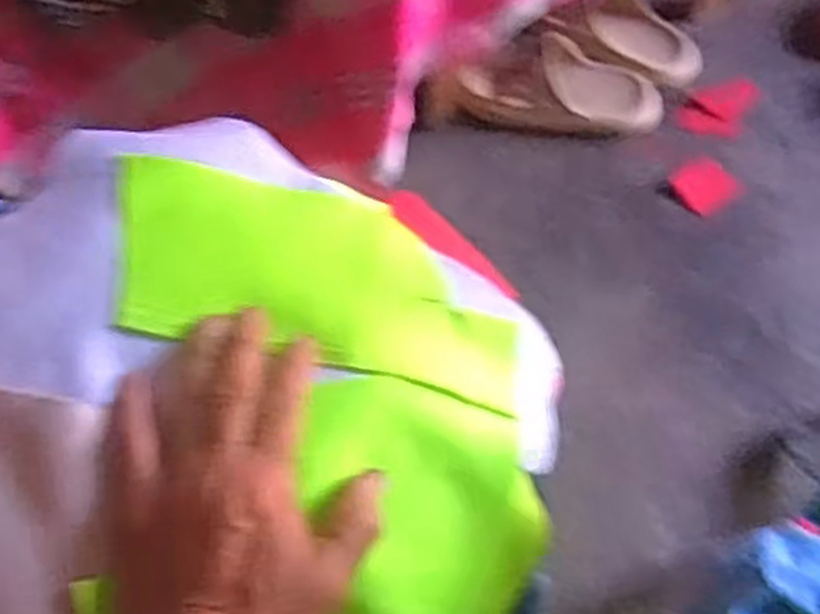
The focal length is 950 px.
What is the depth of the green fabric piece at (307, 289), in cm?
46.1
